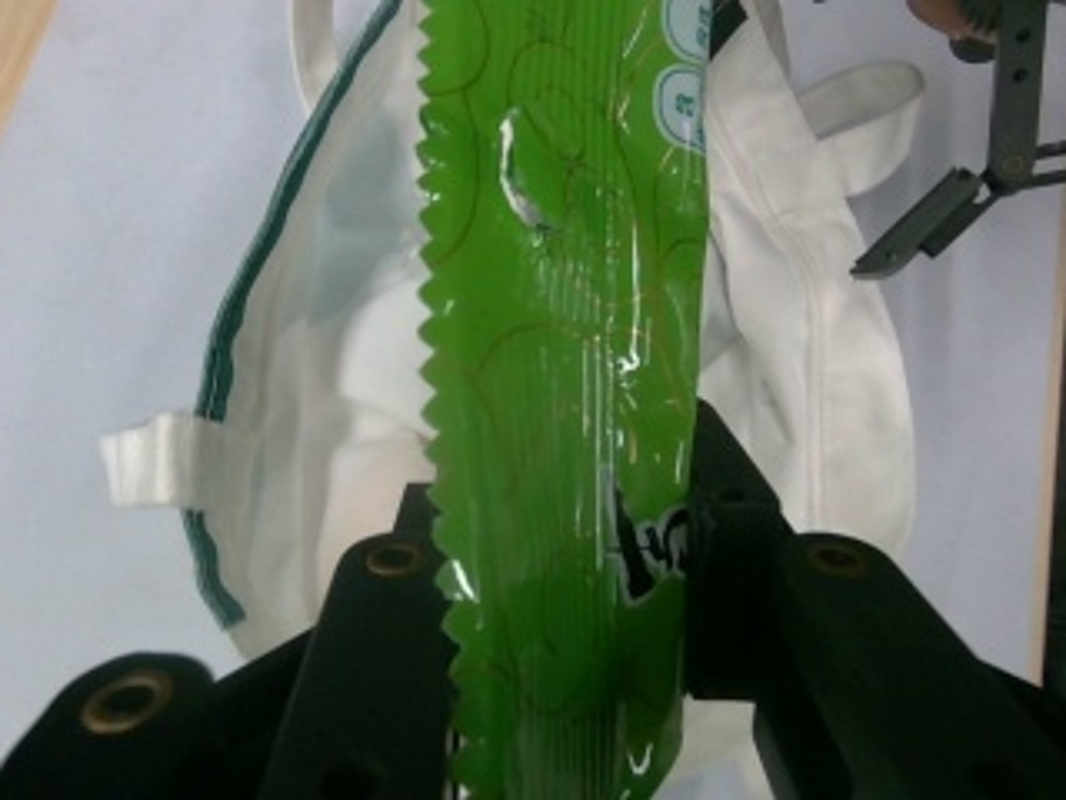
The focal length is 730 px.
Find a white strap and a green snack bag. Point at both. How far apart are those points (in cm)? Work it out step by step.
White strap: pixel (154, 455), depth: about 18.6 cm
Green snack bag: pixel (561, 185), depth: about 7.1 cm
Offset across the image: about 10.2 cm
Depth offset = 18.6 - 7.1 = 11.5 cm
Distance = sqrt(offset across the image^2 + depth offset^2) = sqrt(10.2^2 + 11.5^2) = 15.4 cm
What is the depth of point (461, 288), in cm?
6.5
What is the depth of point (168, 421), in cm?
18.3
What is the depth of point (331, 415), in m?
0.262
